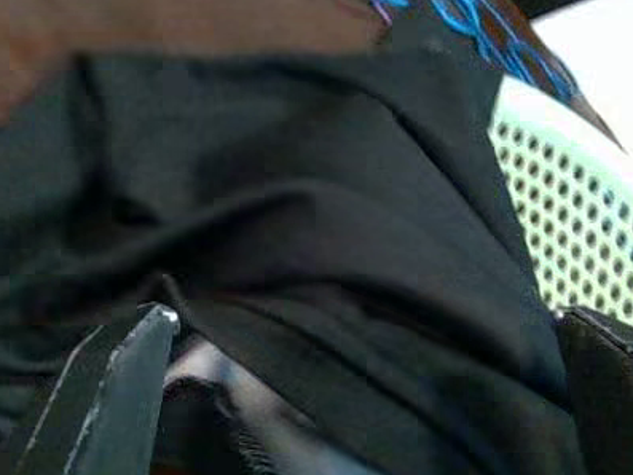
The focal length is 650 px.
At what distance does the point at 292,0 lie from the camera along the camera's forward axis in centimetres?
42.7

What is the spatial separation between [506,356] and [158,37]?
0.260m

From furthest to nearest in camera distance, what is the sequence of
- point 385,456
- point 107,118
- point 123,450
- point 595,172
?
point 595,172 → point 107,118 → point 385,456 → point 123,450

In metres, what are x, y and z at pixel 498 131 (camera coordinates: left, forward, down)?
(-0.090, 0.324, -0.053)

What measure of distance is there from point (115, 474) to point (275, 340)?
0.205 ft

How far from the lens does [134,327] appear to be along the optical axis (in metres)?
0.093

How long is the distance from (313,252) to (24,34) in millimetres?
193

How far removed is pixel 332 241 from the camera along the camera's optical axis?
0.156 m

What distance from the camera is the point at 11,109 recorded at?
0.814 feet

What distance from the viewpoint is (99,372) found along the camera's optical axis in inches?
3.22

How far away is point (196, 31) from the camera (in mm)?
351

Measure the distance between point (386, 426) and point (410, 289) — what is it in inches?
1.24

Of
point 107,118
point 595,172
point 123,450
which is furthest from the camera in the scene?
point 595,172

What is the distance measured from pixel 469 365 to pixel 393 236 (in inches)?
1.49

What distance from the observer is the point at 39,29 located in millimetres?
282

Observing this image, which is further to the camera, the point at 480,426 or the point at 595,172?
the point at 595,172

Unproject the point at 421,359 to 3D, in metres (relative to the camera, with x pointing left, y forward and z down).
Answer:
(-0.023, 0.140, 0.026)

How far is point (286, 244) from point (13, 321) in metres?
0.085

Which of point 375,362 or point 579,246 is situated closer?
point 375,362

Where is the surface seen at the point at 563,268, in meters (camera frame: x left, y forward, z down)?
(-0.132, 0.349, 0.017)

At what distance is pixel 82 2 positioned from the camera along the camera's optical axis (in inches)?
12.14

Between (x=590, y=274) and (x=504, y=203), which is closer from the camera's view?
(x=504, y=203)

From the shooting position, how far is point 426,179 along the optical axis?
191 mm
